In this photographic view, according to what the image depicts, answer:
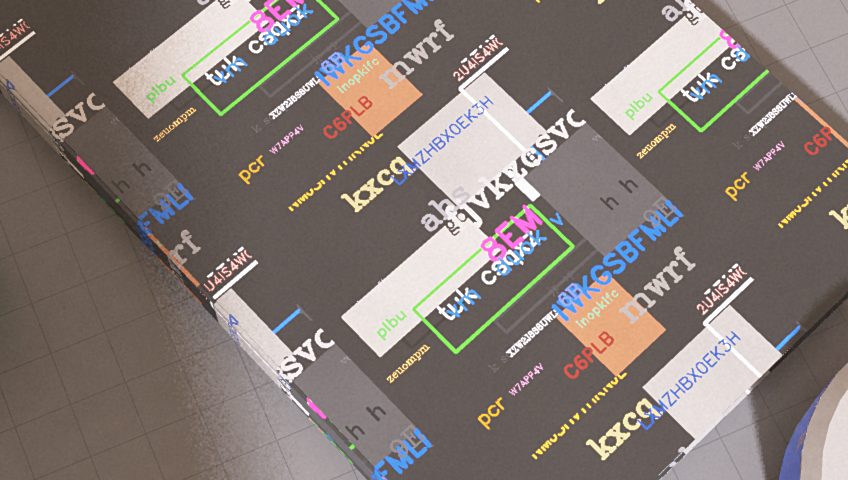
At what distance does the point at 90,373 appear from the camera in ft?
1.486

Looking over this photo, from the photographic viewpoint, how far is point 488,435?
0.433 metres

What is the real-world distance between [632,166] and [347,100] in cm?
7.6

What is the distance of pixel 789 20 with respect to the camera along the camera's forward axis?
0.493 metres

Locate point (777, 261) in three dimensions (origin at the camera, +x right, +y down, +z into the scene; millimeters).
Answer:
(90, 5, 451)

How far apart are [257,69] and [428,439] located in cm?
10.9

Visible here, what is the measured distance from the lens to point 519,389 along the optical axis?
1.434ft

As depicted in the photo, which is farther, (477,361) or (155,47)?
(155,47)

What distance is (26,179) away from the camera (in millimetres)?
472

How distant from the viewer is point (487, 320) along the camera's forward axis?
0.444 metres

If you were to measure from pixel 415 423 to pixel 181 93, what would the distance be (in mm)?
108

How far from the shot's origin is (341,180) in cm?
45.6

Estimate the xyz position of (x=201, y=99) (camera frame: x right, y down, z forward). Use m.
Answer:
(-0.058, -0.037, 0.464)

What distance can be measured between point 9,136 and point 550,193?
0.146 m

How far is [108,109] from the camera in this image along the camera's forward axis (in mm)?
462

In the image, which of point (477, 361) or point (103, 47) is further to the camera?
point (103, 47)

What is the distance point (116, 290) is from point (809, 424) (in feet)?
0.585

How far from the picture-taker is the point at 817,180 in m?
0.459

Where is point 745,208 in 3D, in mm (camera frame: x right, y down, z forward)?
(82, -8, 456)

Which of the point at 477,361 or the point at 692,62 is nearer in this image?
the point at 477,361

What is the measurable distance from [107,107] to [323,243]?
0.224 feet
